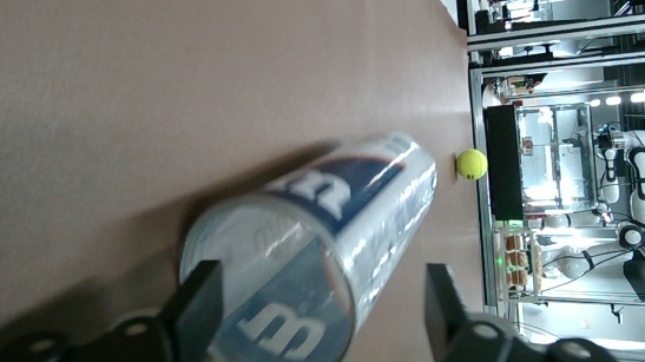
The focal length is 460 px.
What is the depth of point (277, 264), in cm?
19.3
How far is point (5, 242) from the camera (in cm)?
12.4
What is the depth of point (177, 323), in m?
0.119
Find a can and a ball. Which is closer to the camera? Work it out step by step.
Can: at (310, 245), depth ~ 20.1 cm
Ball: at (471, 163), depth ~ 98.0 cm
Depths: 20.1 < 98.0
Closer to the camera: can
